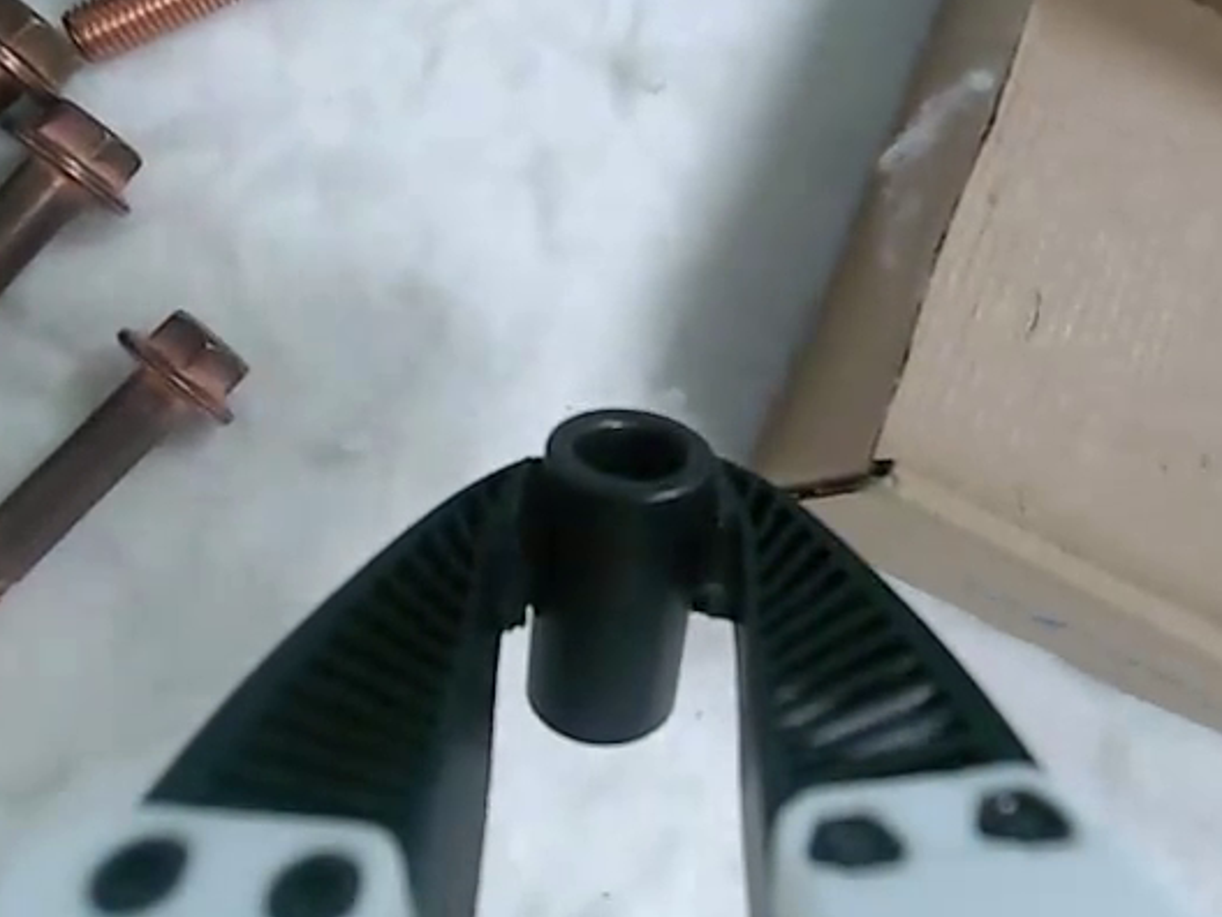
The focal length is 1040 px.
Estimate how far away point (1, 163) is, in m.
0.17
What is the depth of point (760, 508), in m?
0.12
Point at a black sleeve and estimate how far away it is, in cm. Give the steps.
Position in the image: (605, 624)
Endpoints: (616, 743), (636, 412)
Size in the image = √((636 − 616)² + (743 − 412)²) = 332 px
Actual size ≈ 4.1 cm
Distance = focal length × actual size ÷ size in the image = 1040 × 4.1 ÷ 332 = 12.8 cm
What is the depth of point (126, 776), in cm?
15.2
